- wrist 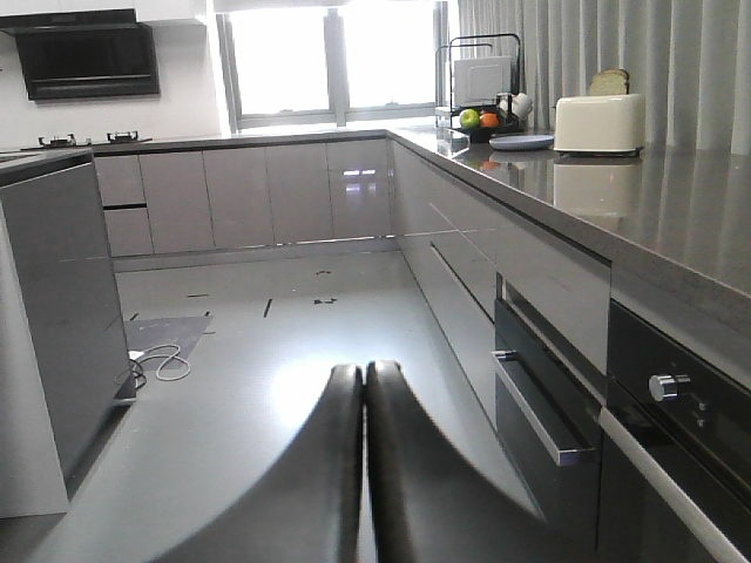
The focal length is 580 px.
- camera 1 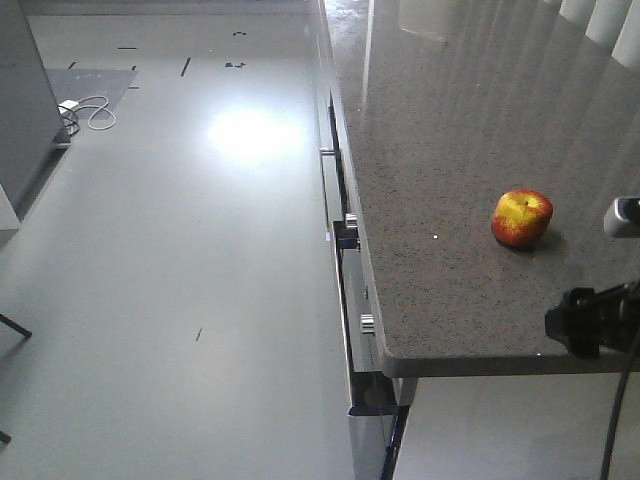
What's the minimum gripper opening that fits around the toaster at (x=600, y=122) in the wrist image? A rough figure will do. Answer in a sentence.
The true width of the toaster at (x=600, y=122) in the wrist image is 15 cm.
